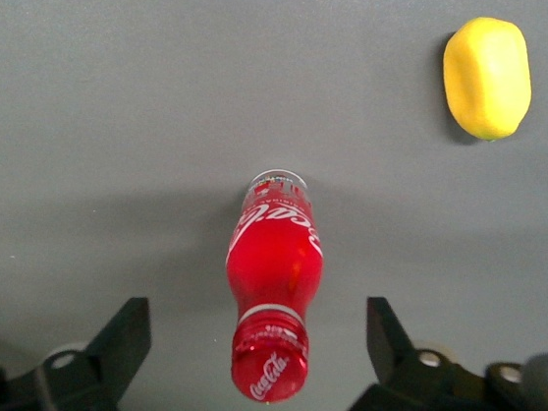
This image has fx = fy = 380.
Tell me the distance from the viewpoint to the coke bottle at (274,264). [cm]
That's 16.7 centimeters.

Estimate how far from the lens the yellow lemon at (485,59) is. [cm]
About 25.3 centimeters from the camera.

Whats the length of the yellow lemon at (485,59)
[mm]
I'd put the yellow lemon at (485,59) at 86 millimeters.

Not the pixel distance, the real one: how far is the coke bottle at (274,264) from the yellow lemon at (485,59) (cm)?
Looks like 20.4 centimeters.

